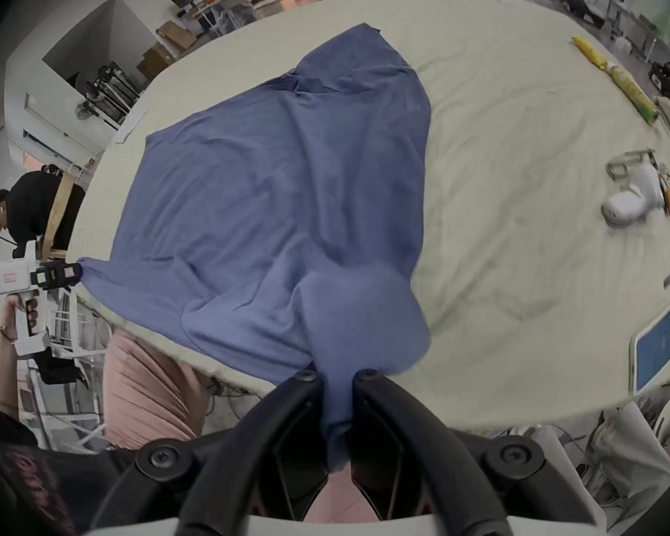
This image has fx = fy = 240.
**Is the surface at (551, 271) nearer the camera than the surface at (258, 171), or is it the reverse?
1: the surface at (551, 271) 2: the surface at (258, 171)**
1

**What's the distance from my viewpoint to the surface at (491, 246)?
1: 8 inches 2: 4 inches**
1

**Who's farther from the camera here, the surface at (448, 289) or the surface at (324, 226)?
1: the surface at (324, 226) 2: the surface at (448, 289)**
1

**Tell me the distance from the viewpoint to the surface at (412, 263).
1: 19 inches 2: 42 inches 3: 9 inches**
3

